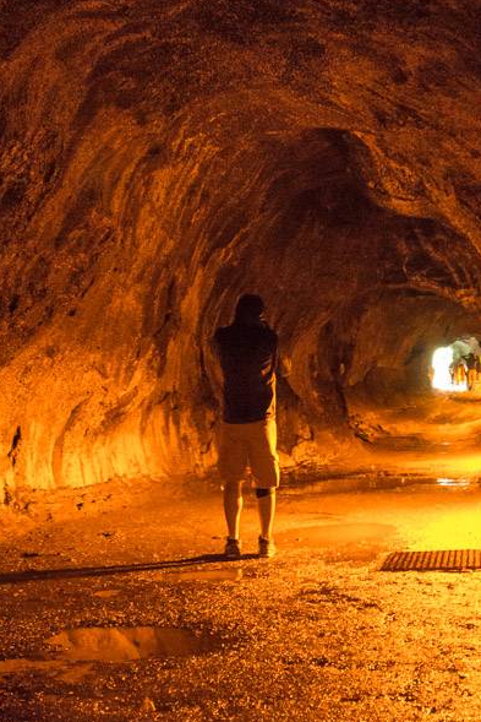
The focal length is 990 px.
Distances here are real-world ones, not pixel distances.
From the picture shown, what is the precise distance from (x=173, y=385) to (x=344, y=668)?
6.93 metres

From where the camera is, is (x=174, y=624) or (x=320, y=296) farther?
(x=320, y=296)

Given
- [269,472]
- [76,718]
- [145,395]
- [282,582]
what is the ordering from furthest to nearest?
[145,395] > [269,472] > [282,582] > [76,718]

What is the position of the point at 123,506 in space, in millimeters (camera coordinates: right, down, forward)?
(-1044, 1287, 9046)

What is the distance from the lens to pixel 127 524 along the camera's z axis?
26.6ft

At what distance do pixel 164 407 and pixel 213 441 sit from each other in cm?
96

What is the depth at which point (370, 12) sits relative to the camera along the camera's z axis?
235 inches

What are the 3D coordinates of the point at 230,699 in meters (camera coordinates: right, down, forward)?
(-0.03, 1.21, 3.69)

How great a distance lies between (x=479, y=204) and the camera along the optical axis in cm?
791

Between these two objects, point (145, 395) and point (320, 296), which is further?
point (320, 296)

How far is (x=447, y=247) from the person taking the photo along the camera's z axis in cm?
1382

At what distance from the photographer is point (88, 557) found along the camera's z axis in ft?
21.9

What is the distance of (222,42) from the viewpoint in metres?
6.87

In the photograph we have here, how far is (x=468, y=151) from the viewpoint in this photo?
23.6 ft

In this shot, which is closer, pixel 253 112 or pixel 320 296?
pixel 253 112

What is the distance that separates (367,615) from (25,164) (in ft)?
12.7

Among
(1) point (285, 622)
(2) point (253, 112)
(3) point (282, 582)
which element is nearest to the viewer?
(1) point (285, 622)

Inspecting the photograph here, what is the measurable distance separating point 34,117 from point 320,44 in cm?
203

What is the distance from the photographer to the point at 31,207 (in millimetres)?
7230

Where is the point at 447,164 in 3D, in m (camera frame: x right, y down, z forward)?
(1.67, -1.58, 7.87)

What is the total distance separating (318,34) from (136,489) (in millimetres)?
5013

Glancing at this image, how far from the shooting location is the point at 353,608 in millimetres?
4974

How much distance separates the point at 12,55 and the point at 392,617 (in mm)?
3989
